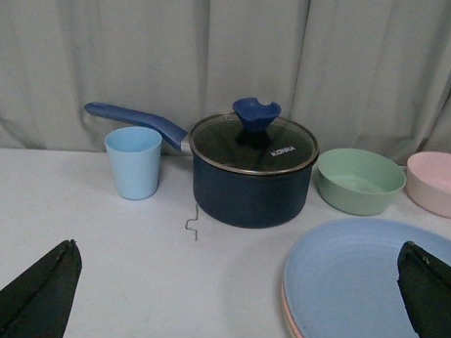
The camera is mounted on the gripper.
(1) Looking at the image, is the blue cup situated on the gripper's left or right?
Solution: left
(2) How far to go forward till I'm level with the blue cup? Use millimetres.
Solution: approximately 369 millimeters
